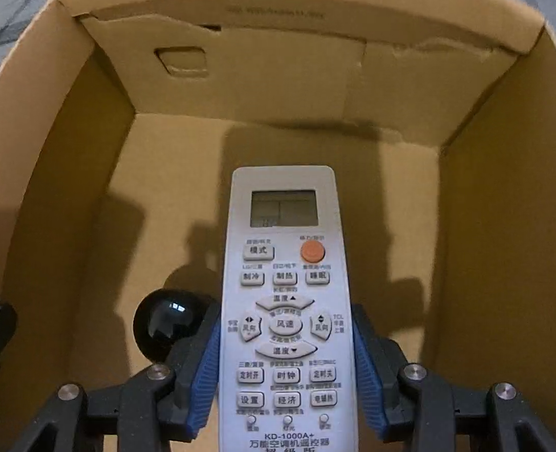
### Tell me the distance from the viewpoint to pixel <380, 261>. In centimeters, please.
16 centimeters.

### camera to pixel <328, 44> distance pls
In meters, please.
0.12 meters.

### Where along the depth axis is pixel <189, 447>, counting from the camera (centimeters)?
14 centimeters.

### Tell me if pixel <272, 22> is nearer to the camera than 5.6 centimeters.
No.

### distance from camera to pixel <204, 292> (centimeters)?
16 centimeters.

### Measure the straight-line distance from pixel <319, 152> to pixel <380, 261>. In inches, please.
3 inches.

